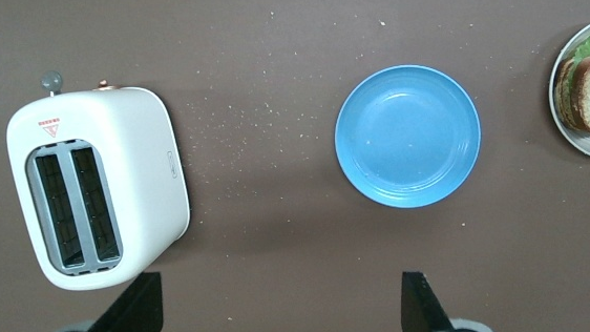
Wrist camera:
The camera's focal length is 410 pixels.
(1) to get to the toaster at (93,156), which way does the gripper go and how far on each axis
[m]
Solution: 0.235 m to the left, then 0.002 m up, then 0.297 m forward
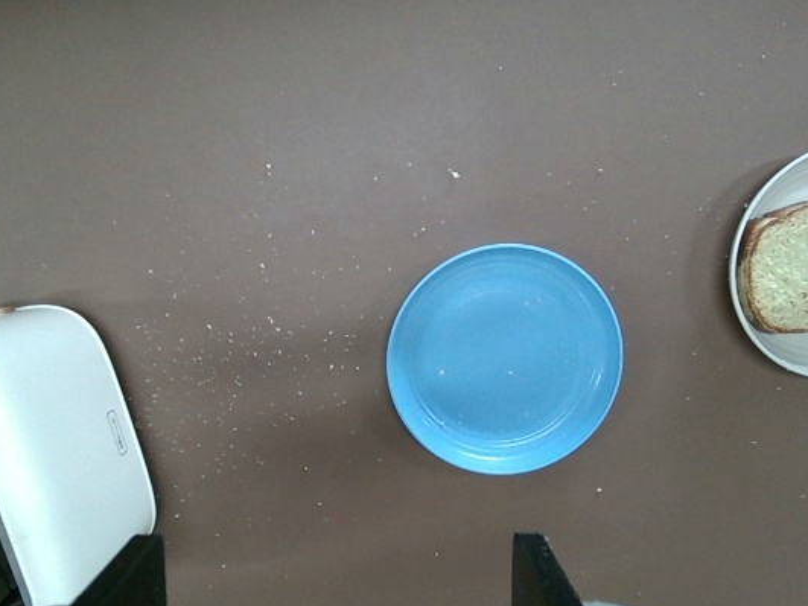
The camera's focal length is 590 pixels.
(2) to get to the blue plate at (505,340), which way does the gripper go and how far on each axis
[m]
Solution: 0.120 m to the right, then 0.017 m up, then 0.346 m forward
